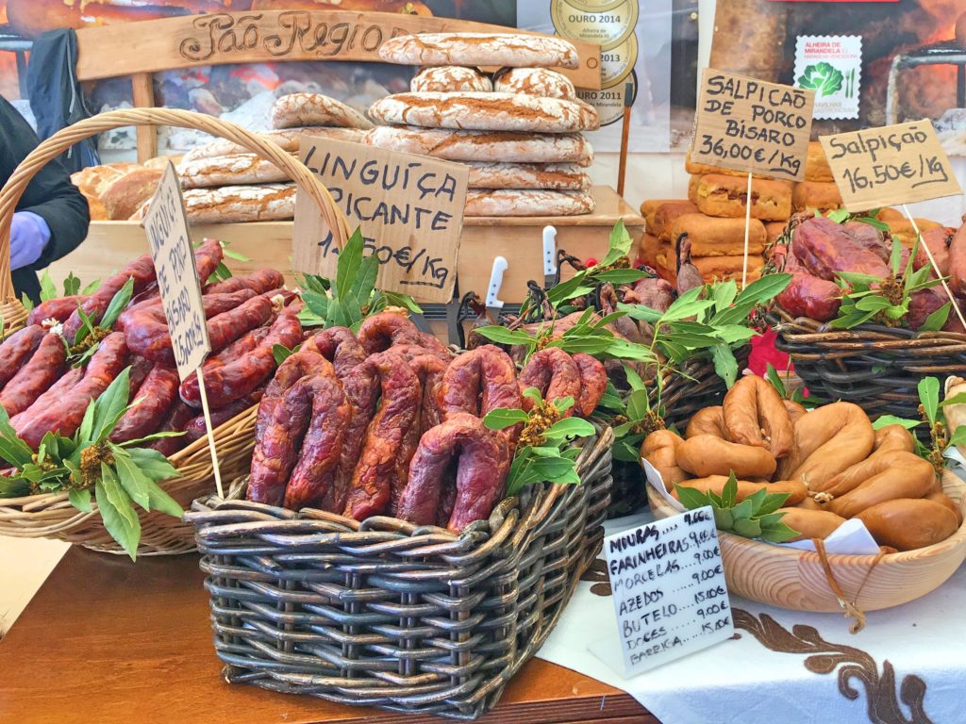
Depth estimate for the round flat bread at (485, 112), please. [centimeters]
That's 216.8 cm.
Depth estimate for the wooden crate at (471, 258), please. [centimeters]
That's 227.7 cm.
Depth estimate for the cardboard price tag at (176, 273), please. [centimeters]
That's 106.8 cm.
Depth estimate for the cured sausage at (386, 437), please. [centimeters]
That's 103.3 cm.
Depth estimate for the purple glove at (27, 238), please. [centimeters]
That's 174.3 cm.
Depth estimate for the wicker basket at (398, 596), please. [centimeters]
That's 96.9 cm.
